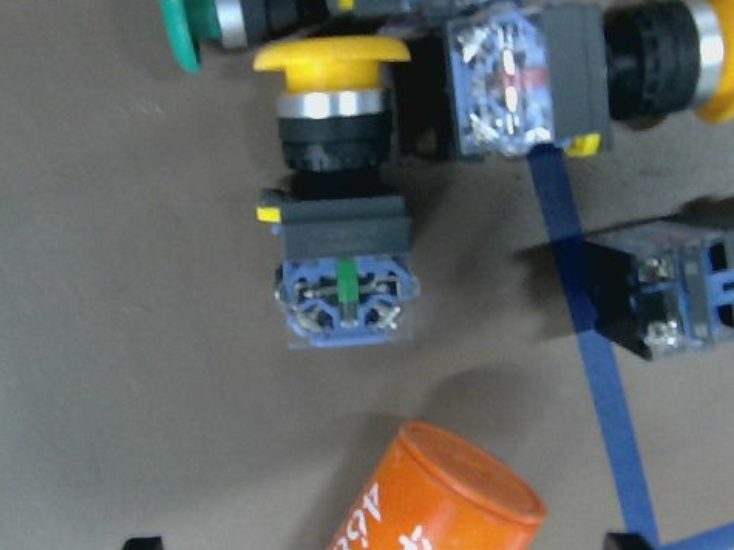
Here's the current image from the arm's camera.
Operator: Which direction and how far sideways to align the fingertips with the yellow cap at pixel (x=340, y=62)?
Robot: Roughly 1.1cm to the left for the yellow cap at pixel (x=340, y=62).
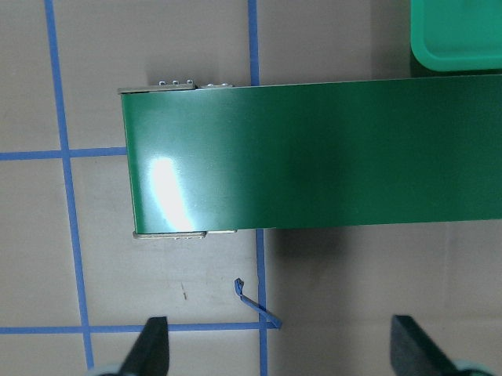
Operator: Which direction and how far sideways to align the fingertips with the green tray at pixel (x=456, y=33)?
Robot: Roughly 22.5cm to the right for the green tray at pixel (x=456, y=33).
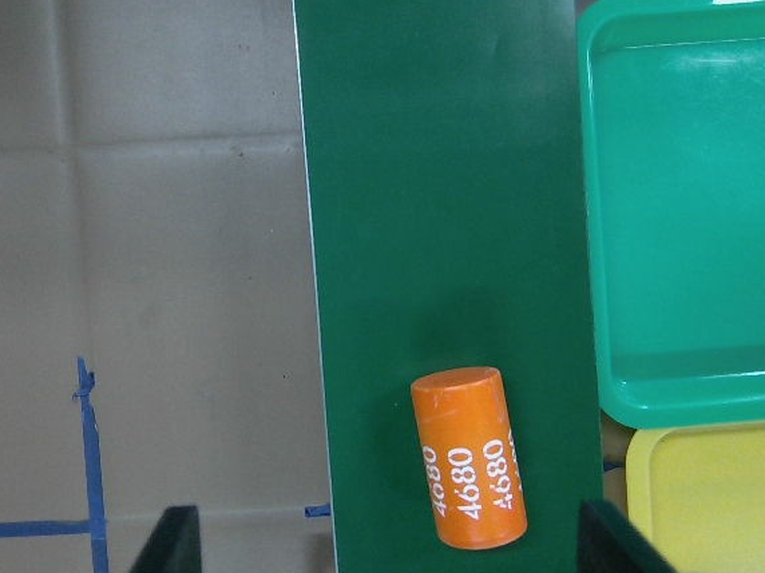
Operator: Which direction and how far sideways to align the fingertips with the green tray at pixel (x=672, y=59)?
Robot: Roughly 20.1cm to the right for the green tray at pixel (x=672, y=59).
